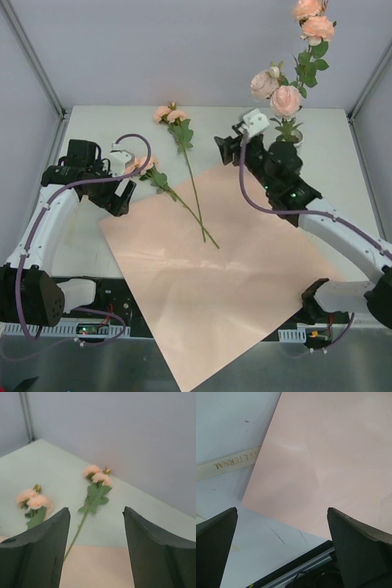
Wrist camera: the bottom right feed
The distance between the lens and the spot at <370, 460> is 273 millimetres.
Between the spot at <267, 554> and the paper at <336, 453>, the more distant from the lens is the spot at <267, 554>.
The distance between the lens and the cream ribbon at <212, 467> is 251 millimetres.
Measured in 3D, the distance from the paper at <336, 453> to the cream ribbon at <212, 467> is 200 millimetres.
